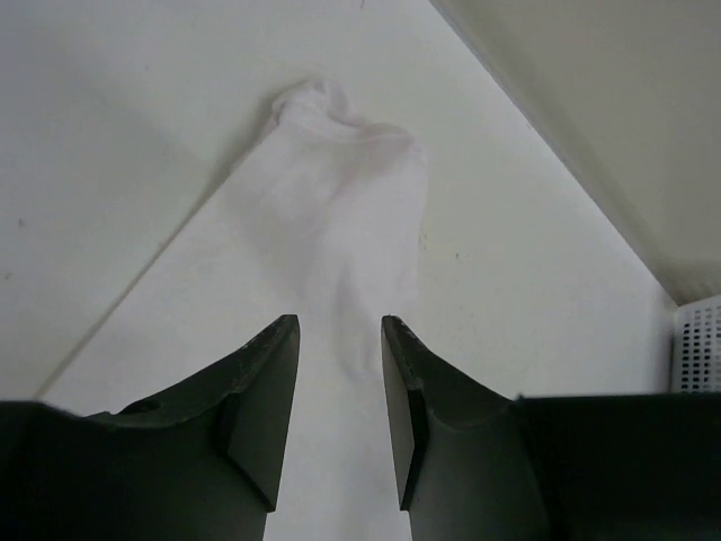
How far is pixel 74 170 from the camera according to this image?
0.212 m

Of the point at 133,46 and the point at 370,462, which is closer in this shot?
the point at 133,46

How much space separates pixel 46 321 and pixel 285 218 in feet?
0.457

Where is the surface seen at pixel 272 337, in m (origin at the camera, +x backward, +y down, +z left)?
(-0.119, 0.016, 0.022)

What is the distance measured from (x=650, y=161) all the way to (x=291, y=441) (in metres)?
0.505

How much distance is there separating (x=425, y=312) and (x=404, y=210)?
3.22 inches

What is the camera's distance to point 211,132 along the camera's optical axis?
0.842 feet

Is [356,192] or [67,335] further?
[356,192]

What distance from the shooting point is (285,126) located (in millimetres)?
288

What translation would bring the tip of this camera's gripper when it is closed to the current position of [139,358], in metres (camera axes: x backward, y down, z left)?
(-0.070, 0.025, 0.102)

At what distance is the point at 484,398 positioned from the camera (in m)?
0.077

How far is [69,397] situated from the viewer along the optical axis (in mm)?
200

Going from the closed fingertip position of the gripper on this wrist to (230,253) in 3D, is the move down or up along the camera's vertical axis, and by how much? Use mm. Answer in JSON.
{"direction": "up", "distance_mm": 30}

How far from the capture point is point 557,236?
48.3 cm

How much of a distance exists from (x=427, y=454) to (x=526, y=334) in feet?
1.292

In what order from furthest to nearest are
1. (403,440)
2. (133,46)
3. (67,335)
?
(133,46), (67,335), (403,440)

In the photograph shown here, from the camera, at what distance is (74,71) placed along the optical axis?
21.7 centimetres

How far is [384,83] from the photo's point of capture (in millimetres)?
348

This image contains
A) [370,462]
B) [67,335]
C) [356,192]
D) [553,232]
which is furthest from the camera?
[553,232]

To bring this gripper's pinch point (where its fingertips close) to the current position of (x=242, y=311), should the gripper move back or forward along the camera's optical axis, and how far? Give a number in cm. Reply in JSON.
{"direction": "forward", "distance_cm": 10.6}

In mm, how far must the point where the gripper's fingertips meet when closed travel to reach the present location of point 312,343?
135

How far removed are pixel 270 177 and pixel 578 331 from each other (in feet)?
1.279

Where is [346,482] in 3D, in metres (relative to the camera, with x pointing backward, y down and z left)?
(-0.283, 0.134, 0.004)

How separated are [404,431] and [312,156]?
238 millimetres

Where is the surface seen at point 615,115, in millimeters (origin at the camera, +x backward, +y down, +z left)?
(-465, -173, -282)

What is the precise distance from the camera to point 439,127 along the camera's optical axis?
0.384 metres

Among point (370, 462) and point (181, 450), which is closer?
point (181, 450)
